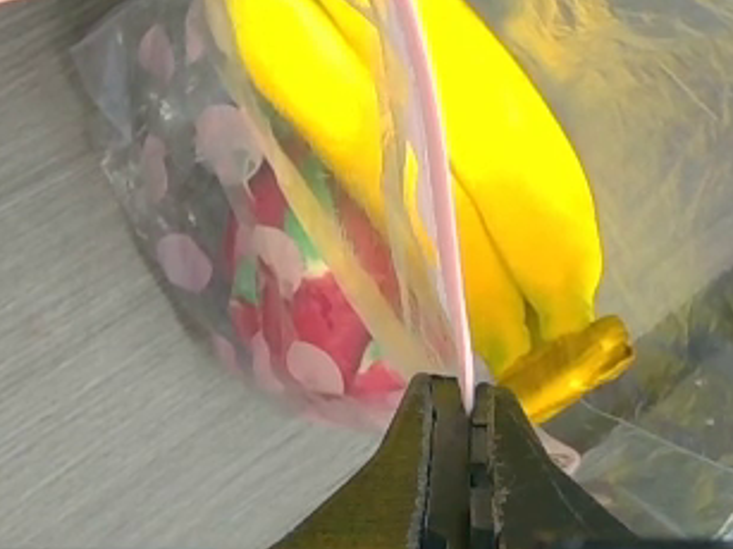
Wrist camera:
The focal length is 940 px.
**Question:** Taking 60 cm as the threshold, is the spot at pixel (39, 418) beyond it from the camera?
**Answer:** No

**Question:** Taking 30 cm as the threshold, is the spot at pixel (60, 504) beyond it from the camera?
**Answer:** Yes

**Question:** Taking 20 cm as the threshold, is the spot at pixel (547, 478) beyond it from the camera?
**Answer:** No

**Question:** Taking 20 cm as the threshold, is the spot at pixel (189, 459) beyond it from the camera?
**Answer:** Yes

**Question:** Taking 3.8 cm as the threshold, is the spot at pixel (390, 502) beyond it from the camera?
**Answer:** Yes

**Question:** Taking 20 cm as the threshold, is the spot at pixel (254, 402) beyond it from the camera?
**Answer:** Yes

